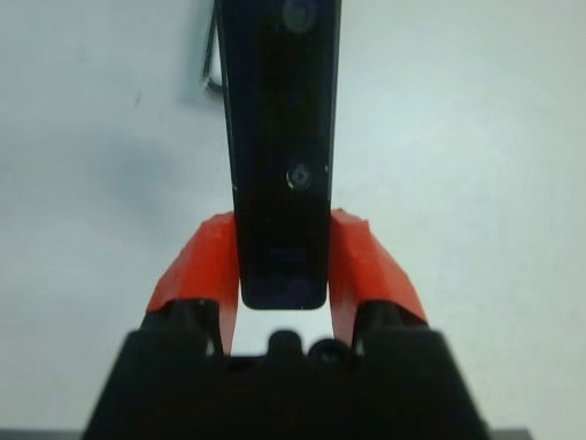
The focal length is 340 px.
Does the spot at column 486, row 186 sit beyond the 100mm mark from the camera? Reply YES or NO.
YES
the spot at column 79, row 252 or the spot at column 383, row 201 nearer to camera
the spot at column 79, row 252
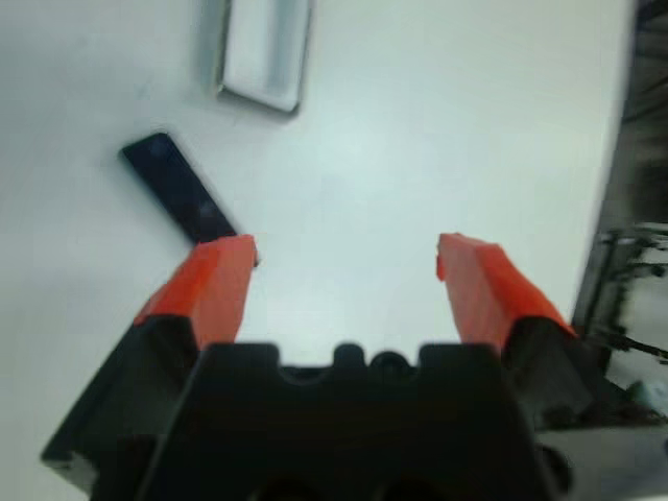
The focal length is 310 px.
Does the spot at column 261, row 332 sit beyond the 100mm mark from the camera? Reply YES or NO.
YES
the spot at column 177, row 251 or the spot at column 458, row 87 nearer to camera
the spot at column 177, row 251
